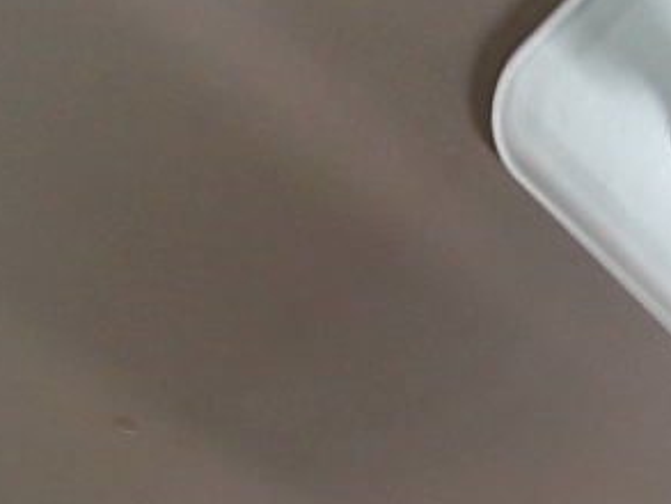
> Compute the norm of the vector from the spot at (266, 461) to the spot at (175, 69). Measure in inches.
7.0 inches.
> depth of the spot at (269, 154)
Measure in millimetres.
345 millimetres.
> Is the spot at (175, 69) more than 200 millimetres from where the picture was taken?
Yes.
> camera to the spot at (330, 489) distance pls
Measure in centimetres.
41.5 centimetres.
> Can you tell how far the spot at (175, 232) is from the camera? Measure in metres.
0.359 metres.
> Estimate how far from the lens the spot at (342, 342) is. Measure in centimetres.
38.1 centimetres.
